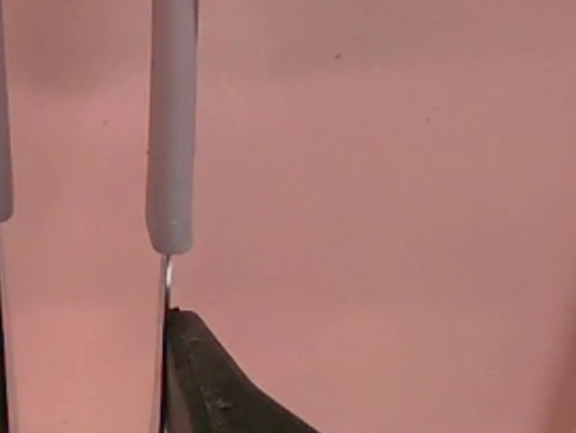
Query: Distance of the point at (155, 298) from the lens? Answer in inches.
Result: About 8.6 inches.
Query: Please tell me the depth of the point at (89, 146) as seen from the camera. Answer in inches.
Result: About 7.5 inches.
Query: Guess how far the point at (378, 102) is from the lens. Answer in inches.
Result: About 8.0 inches.
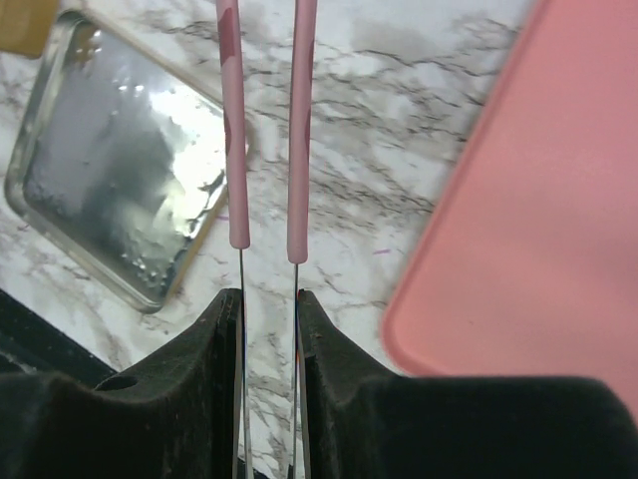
Query: Distance of the point at (583, 26) from the lens? Answer in inches.
Result: About 9.8 inches.
Query: Please tell me the depth of the point at (629, 345) as seen from the camera. Answer in inches.
Result: About 11.1 inches.
Query: Guess how far the point at (186, 235) is from the lens. Answer in inches.
Result: About 13.4 inches.
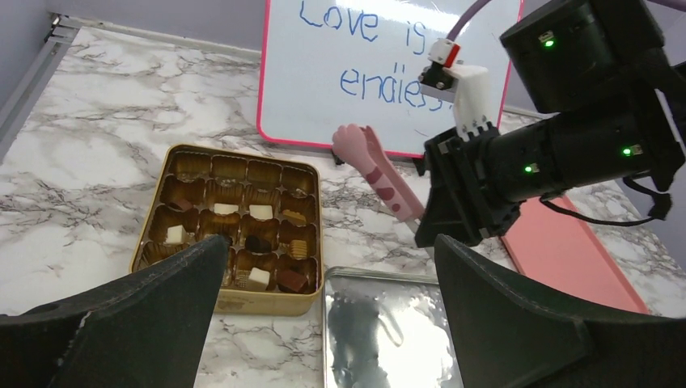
Query: Distance of the point at (376, 120) from the lens? Answer in inches.
Result: About 21.7 inches.
Query: Please tell me the depth of the point at (283, 301) as seen from the camera. Answer in inches.
Result: About 13.9 inches.
Query: Guess how far the point at (120, 187) is from the lens. Answer in inches.
Result: About 16.3 inches.
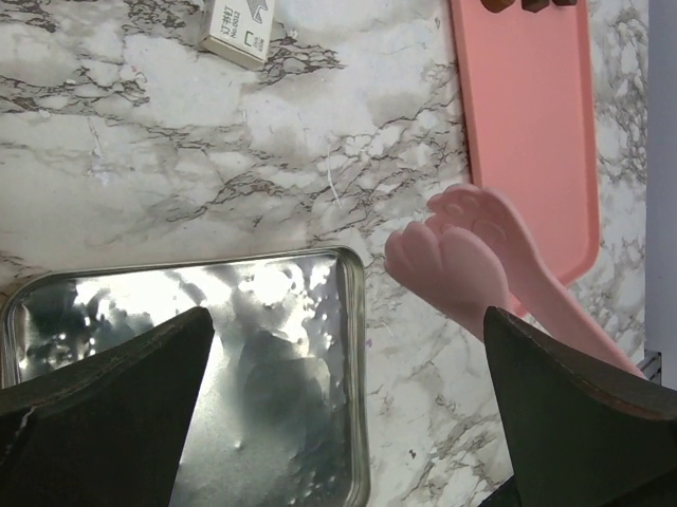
Query: Distance of the point at (565, 379) from the lens? Answer in inches.
Result: About 3.4 inches.
Query: Please tell me the depth of the point at (37, 139) as seen from the camera. Answer in inches.
Result: About 7.6 inches.
Query: Guess how far the point at (167, 399) is from the lens. Answer in inches.
Result: About 4.6 inches.
